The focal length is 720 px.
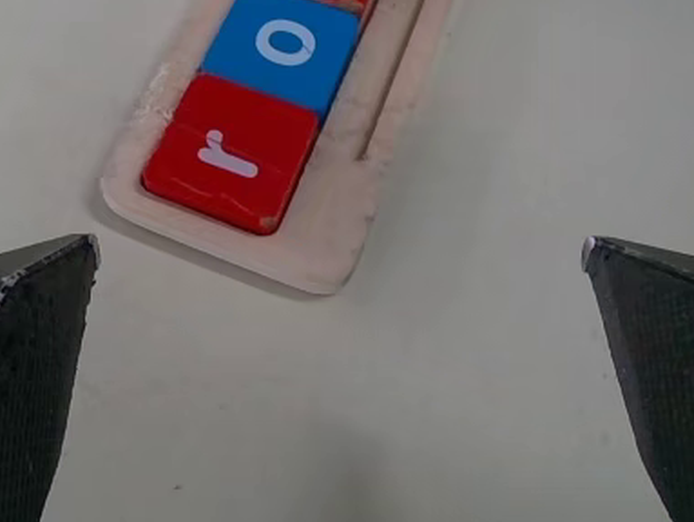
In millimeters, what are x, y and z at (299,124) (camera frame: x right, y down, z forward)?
(-11, -31, 161)

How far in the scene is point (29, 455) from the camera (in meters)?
0.075

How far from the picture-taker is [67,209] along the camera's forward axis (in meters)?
0.154

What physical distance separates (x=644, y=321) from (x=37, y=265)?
72 millimetres

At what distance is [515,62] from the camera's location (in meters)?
0.190

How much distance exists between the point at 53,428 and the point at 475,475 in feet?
0.298

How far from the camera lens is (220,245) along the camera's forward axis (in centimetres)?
15.4

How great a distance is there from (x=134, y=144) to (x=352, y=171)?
0.050 metres

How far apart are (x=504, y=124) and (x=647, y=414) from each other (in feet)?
0.343

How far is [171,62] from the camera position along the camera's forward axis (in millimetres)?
169

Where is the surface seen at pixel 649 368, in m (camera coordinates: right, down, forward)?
(0.036, 0.013, 0.090)

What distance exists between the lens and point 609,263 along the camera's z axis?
9.9 centimetres

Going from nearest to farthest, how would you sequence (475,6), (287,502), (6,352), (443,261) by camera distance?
(6,352), (287,502), (443,261), (475,6)

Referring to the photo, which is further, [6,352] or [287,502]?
[287,502]

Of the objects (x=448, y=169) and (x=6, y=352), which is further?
(x=448, y=169)

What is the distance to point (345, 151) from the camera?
16.5 cm

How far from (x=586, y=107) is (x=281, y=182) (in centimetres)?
8.5

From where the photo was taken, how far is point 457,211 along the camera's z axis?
170 millimetres

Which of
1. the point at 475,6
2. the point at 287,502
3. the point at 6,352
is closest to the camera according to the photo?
the point at 6,352

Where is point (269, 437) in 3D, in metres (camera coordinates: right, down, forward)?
(-0.016, 0.035, 0.144)

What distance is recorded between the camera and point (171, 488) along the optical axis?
0.137 meters

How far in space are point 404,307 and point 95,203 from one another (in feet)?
0.237

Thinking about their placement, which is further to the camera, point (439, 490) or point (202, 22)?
point (202, 22)
